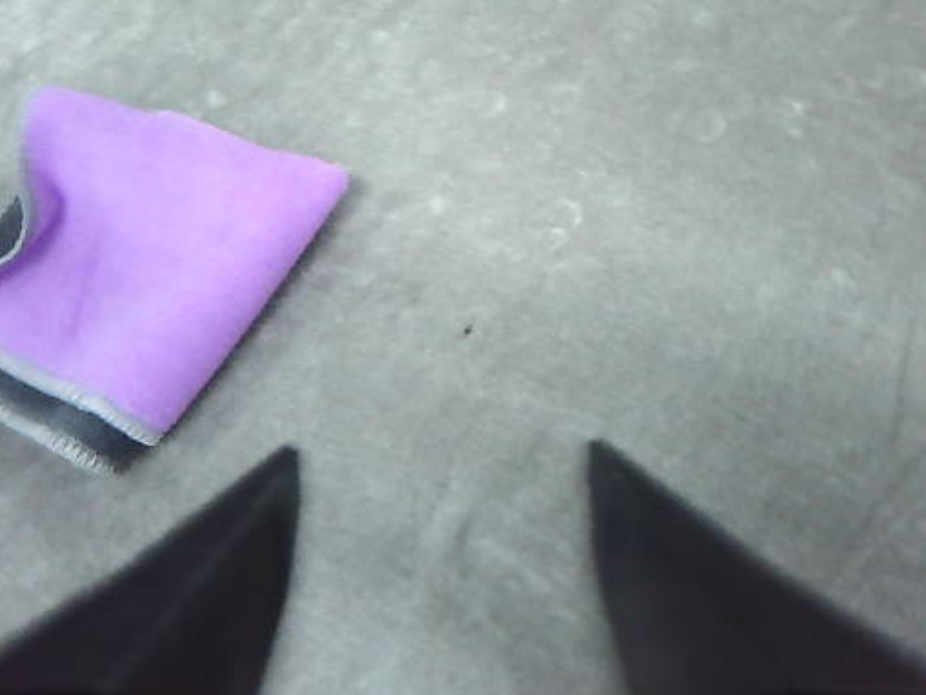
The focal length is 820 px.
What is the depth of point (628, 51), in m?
0.33
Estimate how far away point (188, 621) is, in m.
0.08
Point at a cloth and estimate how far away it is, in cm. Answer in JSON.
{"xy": [142, 266], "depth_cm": 31.2}
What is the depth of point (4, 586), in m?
0.27
